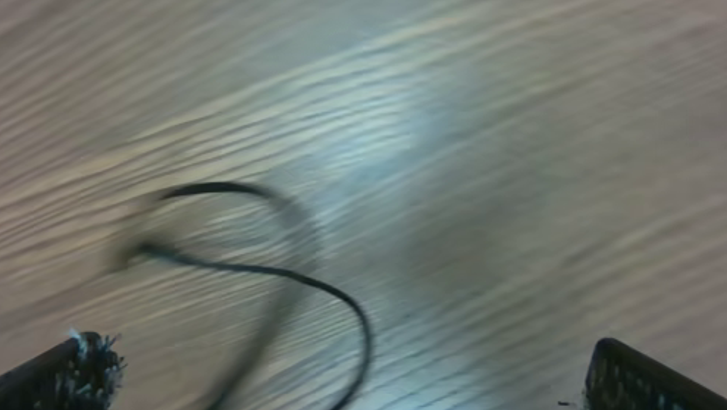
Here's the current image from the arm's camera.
**Question:** What depth does the camera see the spot at pixel (15, 34) at?
A. 46.8 centimeters
B. 29.7 centimeters
**Answer:** B

**Question:** dist the spot at pixel (359, 75) to the spot at pixel (472, 235)?
A. 11.7 centimeters
B. 21.7 centimeters
C. 74.1 centimeters
D. 40.1 centimeters
**Answer:** A

**Question:** Find the distance between the spot at pixel (359, 75) and the camera.
A. 28.4 centimeters
B. 116.2 centimeters
C. 72.7 centimeters
D. 45.4 centimeters
**Answer:** A

**Question:** Find the depth of the spot at pixel (432, 325).
A. 28.9 centimeters
B. 60.8 centimeters
C. 127.8 centimeters
**Answer:** A

**Question:** From the camera, how far is the spot at pixel (726, 62)?
A. 27.0 centimeters
B. 50.8 centimeters
**Answer:** A

**Question:** does the spot at pixel (472, 235) sit further than 10 centimeters away from the lens
A. Yes
B. No
**Answer:** A

**Question:** How far into the scene is the spot at pixel (337, 52), counting from the camera?
A. 15.3 centimeters
B. 28.4 centimeters
**Answer:** B

